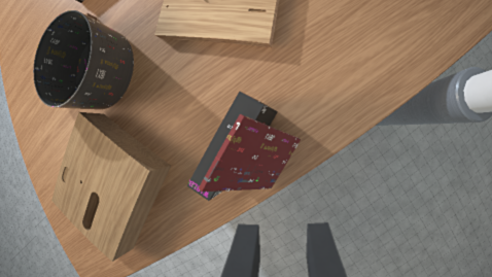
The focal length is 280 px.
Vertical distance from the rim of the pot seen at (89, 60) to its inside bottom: 5 in
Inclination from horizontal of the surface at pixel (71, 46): 88 degrees
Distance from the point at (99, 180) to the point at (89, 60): 8 in
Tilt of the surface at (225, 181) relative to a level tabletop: 70 degrees
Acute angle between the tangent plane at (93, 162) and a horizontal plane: 0 degrees
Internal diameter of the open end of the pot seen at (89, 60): 6 in
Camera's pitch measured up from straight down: 13 degrees
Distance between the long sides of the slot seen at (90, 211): 1 in
